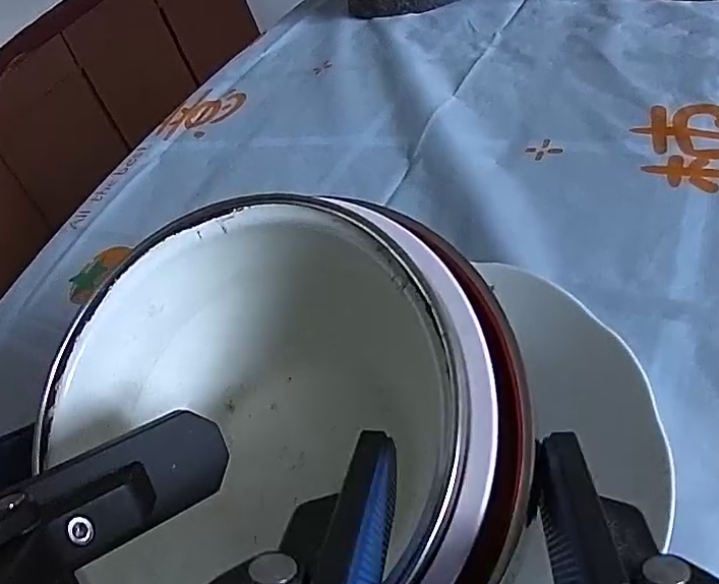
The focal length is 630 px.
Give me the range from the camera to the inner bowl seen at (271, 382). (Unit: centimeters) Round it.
17 centimeters

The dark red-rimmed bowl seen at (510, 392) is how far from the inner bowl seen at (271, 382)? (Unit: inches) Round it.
3 inches

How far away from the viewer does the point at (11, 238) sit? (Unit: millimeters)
1761 millimeters

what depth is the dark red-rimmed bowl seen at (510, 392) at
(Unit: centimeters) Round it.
11 centimeters

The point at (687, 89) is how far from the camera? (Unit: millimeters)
319 millimeters

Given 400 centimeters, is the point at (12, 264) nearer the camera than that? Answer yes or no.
yes

